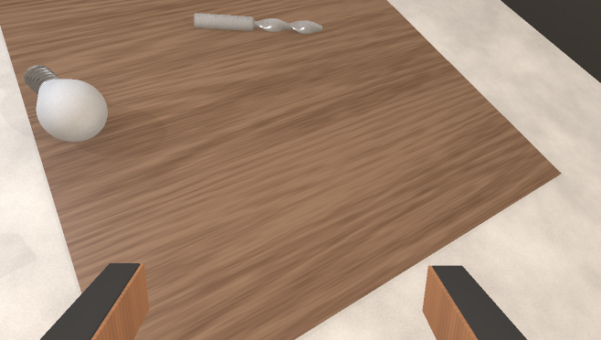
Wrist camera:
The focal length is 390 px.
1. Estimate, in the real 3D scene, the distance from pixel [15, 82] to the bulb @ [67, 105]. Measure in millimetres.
83 mm.
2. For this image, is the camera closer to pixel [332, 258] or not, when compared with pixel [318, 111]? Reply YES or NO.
YES.
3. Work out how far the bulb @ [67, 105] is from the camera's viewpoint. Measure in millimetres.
218 mm.
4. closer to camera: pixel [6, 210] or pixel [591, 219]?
Pixel [6, 210].
